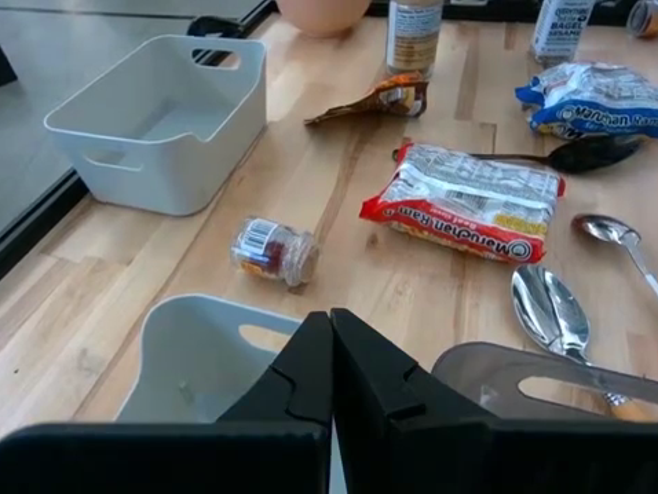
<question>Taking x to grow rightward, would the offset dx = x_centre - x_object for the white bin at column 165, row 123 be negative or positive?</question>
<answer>positive</answer>
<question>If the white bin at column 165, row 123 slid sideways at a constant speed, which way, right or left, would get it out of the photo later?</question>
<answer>right</answer>
